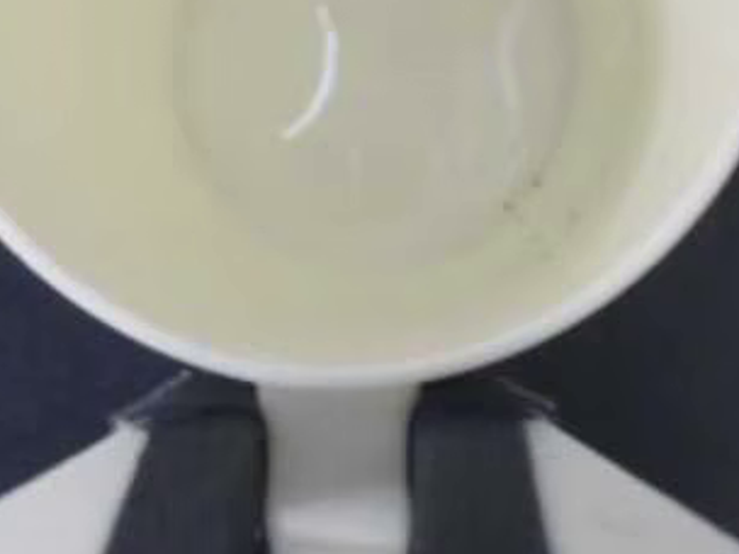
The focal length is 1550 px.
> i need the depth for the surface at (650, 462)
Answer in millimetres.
Somewhere near 215 millimetres.
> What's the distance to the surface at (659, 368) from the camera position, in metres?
Roughly 0.216 metres.
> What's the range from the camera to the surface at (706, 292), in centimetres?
Approximately 21.6 centimetres.
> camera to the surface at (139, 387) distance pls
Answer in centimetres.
It's 21.8 centimetres away.
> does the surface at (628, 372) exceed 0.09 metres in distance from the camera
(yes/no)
yes
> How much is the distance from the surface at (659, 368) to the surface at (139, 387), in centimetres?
Close to 7.3 centimetres.
